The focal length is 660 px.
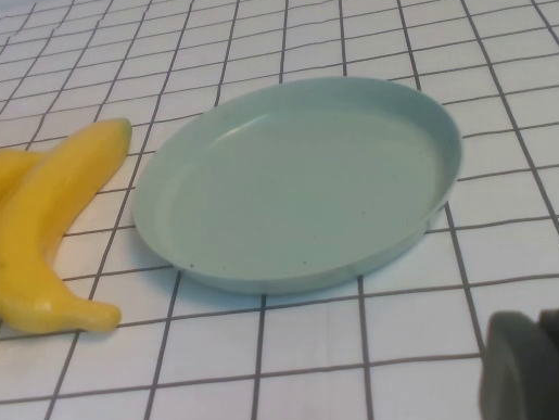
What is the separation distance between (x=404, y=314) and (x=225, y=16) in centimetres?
43.0

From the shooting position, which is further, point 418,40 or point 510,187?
point 418,40

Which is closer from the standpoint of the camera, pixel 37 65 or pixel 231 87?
pixel 231 87

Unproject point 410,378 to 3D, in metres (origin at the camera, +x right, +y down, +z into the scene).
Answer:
(0.057, 0.074, 0.285)

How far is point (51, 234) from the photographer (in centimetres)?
39.8

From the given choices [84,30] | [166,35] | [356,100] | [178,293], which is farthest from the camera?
[84,30]

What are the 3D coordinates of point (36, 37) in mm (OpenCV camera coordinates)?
(-259, -183, 719)

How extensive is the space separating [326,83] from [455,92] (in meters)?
0.089

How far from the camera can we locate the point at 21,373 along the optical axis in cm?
33.9

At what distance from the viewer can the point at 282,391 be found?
0.294m

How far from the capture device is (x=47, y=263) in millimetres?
390

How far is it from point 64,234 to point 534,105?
310 millimetres

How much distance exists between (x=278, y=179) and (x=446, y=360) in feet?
0.562

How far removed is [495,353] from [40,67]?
0.627 metres

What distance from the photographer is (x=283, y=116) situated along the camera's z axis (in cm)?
47.3

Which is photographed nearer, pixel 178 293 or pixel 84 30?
pixel 178 293

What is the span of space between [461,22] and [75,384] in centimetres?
40.5

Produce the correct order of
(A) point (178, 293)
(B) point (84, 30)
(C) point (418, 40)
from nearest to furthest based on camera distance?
(A) point (178, 293) < (C) point (418, 40) < (B) point (84, 30)

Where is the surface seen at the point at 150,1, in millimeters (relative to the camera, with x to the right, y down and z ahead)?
(-140, -225, 731)

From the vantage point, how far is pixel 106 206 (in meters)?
0.438

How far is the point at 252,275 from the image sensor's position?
35.3cm

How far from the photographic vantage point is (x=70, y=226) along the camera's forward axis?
0.426 metres

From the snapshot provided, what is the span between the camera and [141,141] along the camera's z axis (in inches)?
19.61
